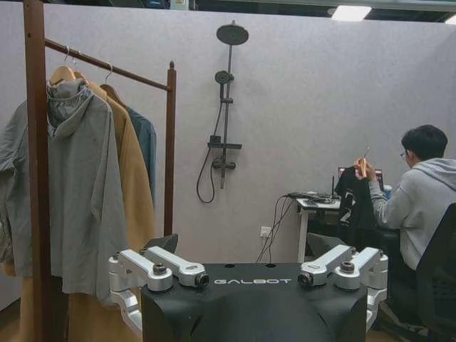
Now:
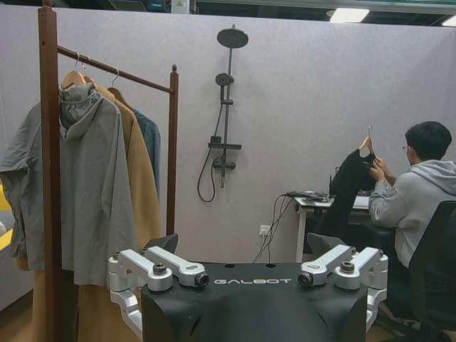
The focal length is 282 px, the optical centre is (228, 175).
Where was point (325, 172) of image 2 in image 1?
[328, 173]
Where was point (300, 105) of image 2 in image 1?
[301, 103]
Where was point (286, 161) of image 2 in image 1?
[287, 161]
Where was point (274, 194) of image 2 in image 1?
[275, 195]
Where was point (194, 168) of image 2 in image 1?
[193, 168]
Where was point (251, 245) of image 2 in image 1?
[251, 247]
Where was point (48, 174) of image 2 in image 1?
[34, 176]
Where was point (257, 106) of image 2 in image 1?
[258, 105]
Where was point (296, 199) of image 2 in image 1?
[298, 200]
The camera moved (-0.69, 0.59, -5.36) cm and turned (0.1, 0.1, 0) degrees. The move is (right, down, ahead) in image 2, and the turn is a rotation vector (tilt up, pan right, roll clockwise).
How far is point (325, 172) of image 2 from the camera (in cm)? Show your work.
In image 1: (328, 173)
Lens distortion: small
Corrected for the turn = (328, 173) rotated by (-0.1, -0.1, 0) degrees = (327, 173)
Parallax in x = 327 - 325 = 2 px, too small to triangulate
Depth by eye ≈ 231.4 cm
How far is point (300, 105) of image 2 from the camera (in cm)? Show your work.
In image 1: (301, 103)
Lens distortion: small
Corrected for the turn = (301, 103) rotated by (-0.1, -0.1, 0) degrees = (300, 104)
Parallax in y = 104 - 105 = -1 px, too small to triangulate
Depth by eye ≈ 225.7 cm
